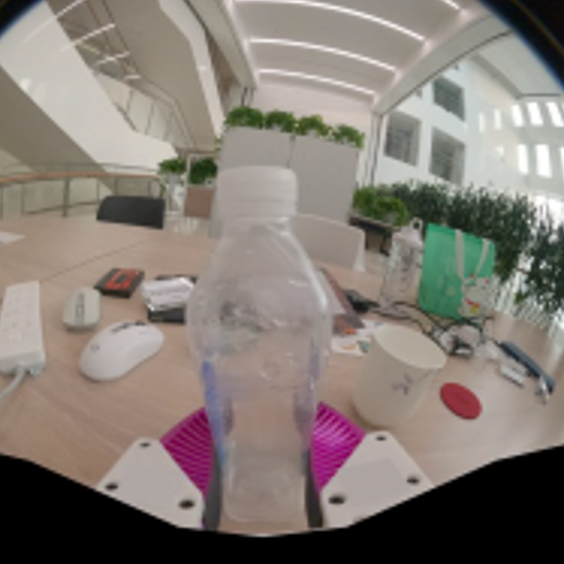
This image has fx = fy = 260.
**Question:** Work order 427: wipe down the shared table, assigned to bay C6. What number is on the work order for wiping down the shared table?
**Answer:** 427

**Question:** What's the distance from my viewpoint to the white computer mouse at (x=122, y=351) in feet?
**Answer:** 0.8 feet

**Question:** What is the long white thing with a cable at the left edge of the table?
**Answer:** A power strip

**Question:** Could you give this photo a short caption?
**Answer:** Gripper at a cluttered table in a bright atrium

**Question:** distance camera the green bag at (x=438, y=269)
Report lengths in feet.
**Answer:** 2.1 feet

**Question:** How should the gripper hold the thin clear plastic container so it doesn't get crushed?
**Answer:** Grip it gently around the body, using only enough force to stop it slipping.

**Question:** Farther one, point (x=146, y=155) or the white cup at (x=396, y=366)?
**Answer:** Point (x=146, y=155)

